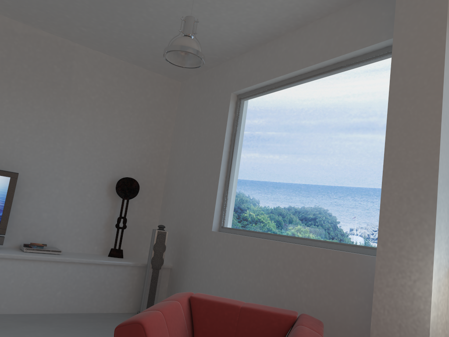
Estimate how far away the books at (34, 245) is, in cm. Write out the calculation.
Endpoints: (23, 245), (46, 245)
Real span ≈ 28.5 cm
Span in pixels = 46 - 23 = 23 px
Focal length ≈ 390 px
Distance = focal length * real span / span in pixels = 390 * 28.5 / 23 = 483.3 cm
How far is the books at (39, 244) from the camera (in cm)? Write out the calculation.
Endpoints: (29, 243), (47, 245)
Real span ≈ 22.0 cm
Span in pixels = sqrt((47 - 29)^2 + (245 - 243)^2) = 18 px
Distance = focal length * real span / span in pixels = 390 * 22.0 / 18 = 476.7 cm
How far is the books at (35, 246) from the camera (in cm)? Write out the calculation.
Endpoints: (23, 245), (43, 247)
Real span ≈ 25.2 cm
Span in pixels = sqrt((43 - 23)^2 + (247 - 245)^2) = 20 px
Distance = focal length * real span / span in pixels = 390 * 25.2 / 20 = 491.4 cm
